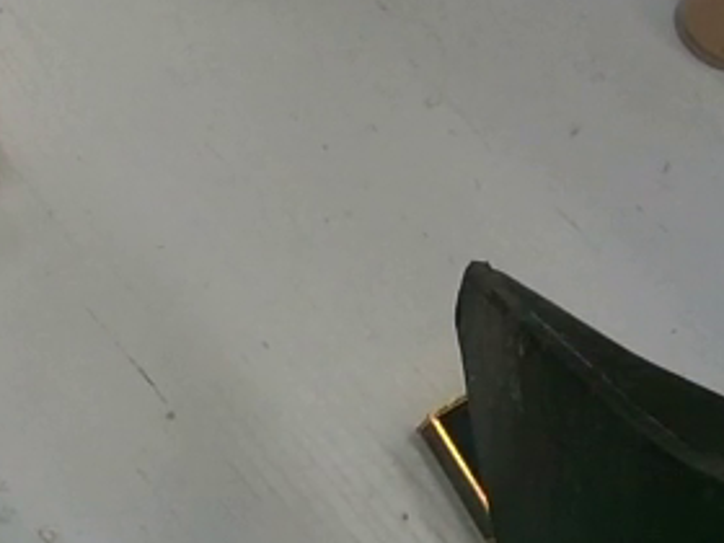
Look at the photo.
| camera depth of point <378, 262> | 31.9 centimetres |
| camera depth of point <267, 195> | 32.2 centimetres |
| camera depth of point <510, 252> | 32.4 centimetres |
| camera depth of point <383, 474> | 29.9 centimetres |
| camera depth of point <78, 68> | 33.0 centimetres |
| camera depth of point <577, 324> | 12.5 centimetres |
